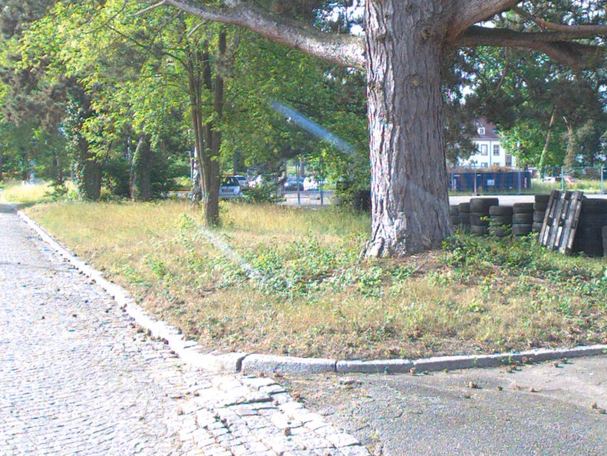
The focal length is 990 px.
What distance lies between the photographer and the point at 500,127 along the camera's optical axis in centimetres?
1950

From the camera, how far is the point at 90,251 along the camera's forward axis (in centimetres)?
1955

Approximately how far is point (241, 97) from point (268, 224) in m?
2.95

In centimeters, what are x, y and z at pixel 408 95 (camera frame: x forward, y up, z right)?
(1148, 148, 122)

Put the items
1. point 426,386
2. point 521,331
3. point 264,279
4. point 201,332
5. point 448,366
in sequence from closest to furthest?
point 426,386 < point 448,366 < point 521,331 < point 201,332 < point 264,279

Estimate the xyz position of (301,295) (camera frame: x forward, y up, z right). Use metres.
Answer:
(10.03, -0.64, -0.01)

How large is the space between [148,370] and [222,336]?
74cm

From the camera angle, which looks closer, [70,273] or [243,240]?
[70,273]

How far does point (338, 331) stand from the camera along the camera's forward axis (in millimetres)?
8348

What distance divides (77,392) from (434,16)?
620 centimetres

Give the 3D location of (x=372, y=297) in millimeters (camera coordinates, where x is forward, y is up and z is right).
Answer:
(9454, -630, 662)

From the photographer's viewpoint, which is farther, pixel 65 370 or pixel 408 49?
pixel 408 49

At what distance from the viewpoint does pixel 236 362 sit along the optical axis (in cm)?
803

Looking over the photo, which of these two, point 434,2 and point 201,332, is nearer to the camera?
point 201,332

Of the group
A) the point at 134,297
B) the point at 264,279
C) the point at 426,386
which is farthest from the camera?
the point at 134,297

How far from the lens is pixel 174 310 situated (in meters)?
10.5

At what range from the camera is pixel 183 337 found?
30.2 ft

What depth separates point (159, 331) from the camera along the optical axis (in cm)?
1016

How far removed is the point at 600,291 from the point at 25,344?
17.9ft

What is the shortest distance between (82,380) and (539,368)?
3.51 meters

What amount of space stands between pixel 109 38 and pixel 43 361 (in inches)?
539

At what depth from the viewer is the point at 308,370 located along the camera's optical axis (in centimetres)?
773

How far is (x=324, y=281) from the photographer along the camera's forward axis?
35.6 feet
